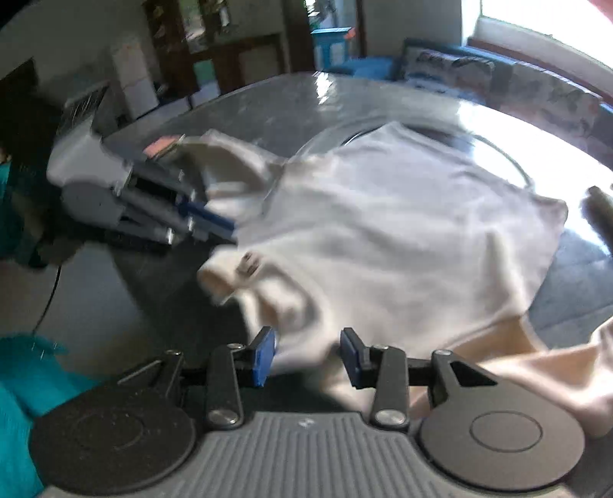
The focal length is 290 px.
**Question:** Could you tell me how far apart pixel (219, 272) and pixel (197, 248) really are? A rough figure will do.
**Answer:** They're about 0.07 m apart.

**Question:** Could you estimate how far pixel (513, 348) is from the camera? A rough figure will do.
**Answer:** It's roughly 0.13 m from the lens.

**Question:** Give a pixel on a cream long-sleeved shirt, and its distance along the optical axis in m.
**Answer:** (402, 249), 0.21 m

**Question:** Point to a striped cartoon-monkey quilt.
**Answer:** I can't answer that: there isn't a striped cartoon-monkey quilt in the photo.

